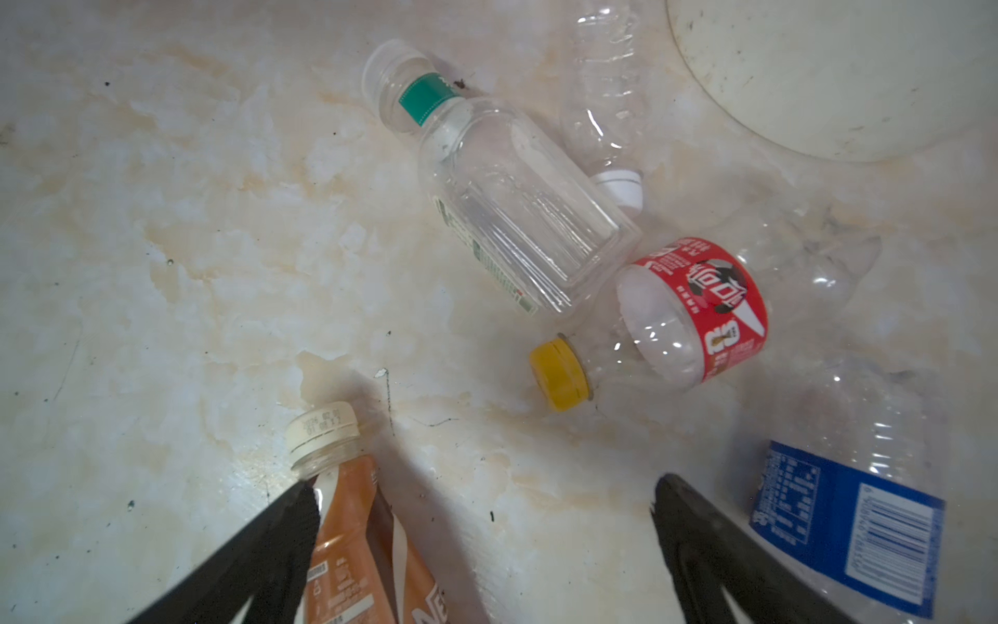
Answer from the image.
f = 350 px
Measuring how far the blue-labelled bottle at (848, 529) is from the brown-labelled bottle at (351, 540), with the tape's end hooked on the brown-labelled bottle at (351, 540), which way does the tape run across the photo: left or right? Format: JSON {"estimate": "right"}
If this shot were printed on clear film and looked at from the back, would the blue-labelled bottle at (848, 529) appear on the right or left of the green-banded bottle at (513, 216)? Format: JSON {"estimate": "left"}
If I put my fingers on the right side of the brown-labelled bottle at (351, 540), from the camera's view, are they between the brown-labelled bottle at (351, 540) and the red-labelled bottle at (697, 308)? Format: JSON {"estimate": "yes"}
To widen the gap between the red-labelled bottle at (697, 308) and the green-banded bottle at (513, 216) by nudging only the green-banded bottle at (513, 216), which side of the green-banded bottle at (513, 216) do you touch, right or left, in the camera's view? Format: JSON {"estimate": "right"}
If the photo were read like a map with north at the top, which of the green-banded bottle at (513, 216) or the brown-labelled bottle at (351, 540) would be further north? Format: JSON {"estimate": "the green-banded bottle"}
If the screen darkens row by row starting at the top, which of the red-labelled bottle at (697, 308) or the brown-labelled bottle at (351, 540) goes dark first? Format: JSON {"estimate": "the red-labelled bottle"}
